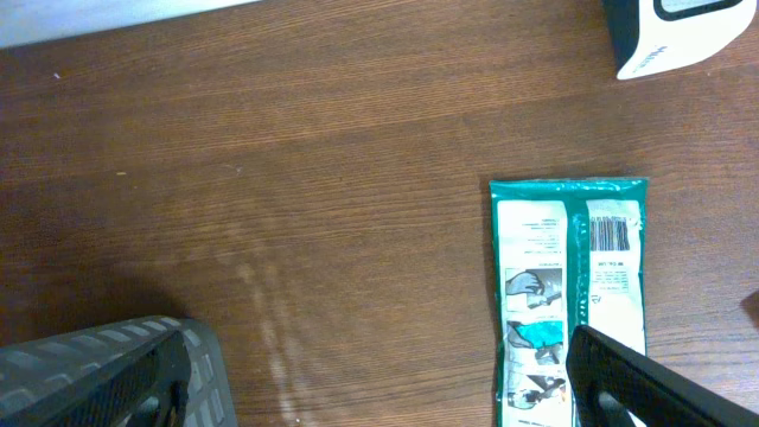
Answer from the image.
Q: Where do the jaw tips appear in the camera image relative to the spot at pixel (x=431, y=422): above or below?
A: above
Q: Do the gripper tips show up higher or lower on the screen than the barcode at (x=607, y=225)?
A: lower
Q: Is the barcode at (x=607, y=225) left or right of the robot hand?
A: right
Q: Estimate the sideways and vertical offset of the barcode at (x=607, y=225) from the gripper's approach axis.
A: 20.5 cm right, 9.0 cm down
